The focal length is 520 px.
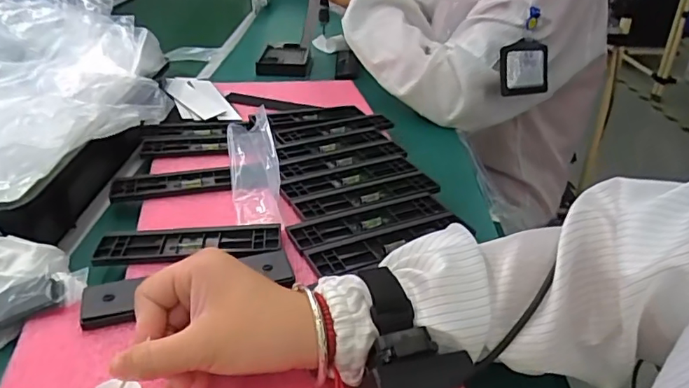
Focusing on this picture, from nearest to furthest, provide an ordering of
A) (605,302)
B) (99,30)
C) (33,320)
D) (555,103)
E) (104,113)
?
(605,302), (33,320), (104,113), (99,30), (555,103)

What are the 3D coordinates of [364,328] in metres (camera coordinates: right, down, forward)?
(0.012, 0.082, 0.317)

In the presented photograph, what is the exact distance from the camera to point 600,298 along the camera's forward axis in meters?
0.353

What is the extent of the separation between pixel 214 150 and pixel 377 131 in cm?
21.4

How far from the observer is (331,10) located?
109.9 cm

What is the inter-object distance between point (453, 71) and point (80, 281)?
53.4cm

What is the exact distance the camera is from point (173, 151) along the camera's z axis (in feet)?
2.094

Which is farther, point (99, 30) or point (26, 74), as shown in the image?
point (99, 30)

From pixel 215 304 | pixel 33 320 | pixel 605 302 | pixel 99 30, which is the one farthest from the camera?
pixel 99 30

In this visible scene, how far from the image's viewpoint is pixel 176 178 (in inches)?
22.58

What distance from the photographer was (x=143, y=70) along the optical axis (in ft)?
2.394

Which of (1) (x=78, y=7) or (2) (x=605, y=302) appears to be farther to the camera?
(1) (x=78, y=7)

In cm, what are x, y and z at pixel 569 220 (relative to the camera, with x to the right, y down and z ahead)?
(16.1, 1.9, 36.5)

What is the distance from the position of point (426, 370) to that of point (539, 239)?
147mm

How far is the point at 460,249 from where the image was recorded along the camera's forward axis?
354 millimetres

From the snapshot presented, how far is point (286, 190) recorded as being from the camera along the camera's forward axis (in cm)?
55.9

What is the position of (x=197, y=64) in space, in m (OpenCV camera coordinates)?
(-0.290, -0.256, 1.042)

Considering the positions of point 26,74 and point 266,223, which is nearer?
point 266,223

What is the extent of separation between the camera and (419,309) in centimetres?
33.1

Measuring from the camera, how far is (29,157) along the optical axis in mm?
491

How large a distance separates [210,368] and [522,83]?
633mm

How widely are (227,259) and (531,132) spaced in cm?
74.7

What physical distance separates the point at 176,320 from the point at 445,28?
84.4 centimetres
